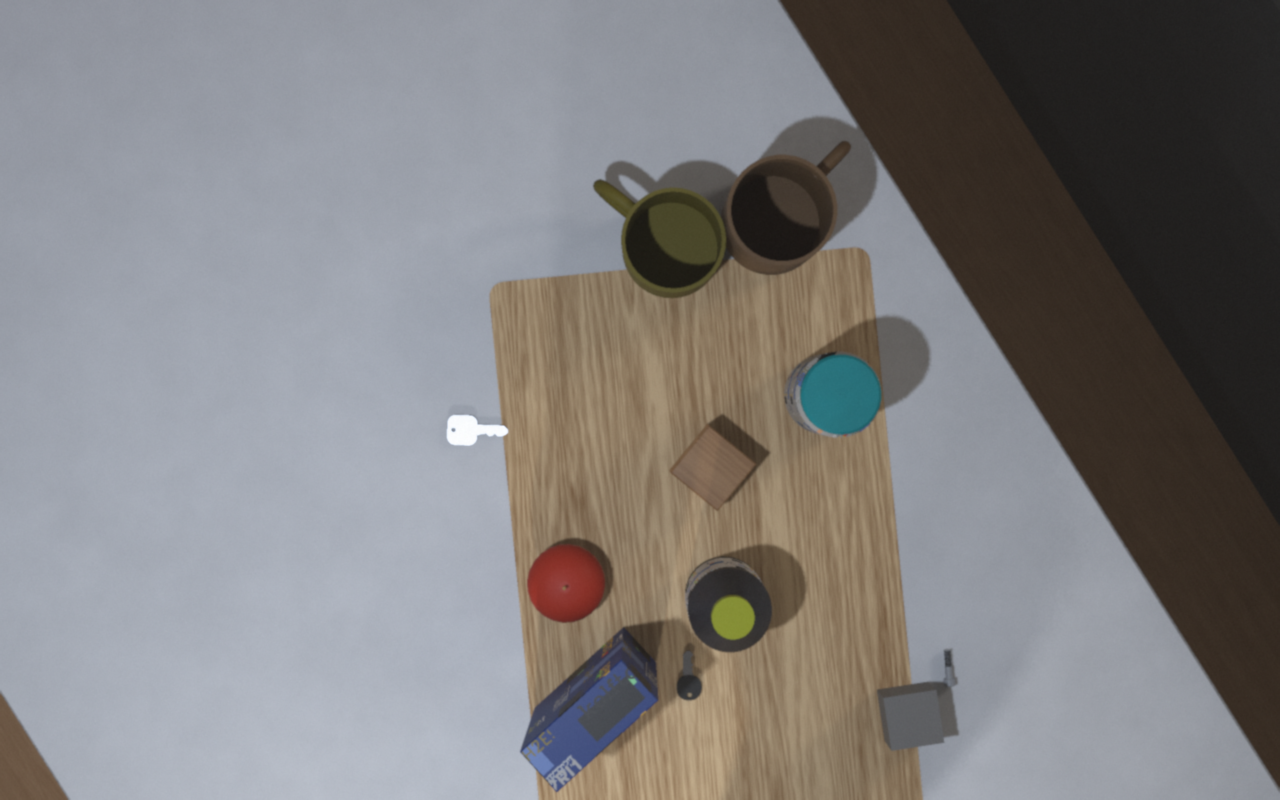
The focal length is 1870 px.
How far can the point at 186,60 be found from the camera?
4.781 feet

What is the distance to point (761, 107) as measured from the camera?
1.457 meters

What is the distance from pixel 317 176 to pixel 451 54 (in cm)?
14.2

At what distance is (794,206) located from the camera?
1.453 metres

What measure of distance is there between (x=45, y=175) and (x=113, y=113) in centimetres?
7.2

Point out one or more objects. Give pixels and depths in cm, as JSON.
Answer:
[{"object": "bolt", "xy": [948, 670], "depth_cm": 145.2}, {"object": "bottle", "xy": [727, 604], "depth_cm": 131.0}]

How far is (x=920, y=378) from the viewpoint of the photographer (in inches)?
57.41

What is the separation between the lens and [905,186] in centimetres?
208.3

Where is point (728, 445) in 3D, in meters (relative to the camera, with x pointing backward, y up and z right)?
(-1.412, -0.034, 0.067)

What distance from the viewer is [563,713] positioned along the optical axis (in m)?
1.278

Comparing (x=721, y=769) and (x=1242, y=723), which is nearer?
(x=721, y=769)

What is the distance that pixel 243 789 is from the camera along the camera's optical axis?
146.0 cm

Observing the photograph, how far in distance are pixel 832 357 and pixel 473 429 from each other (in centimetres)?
30.1

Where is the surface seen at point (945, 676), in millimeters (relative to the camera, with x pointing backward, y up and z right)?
(-1455, -216, 238)

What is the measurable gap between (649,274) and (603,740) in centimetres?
37.6

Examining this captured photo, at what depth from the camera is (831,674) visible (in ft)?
4.786
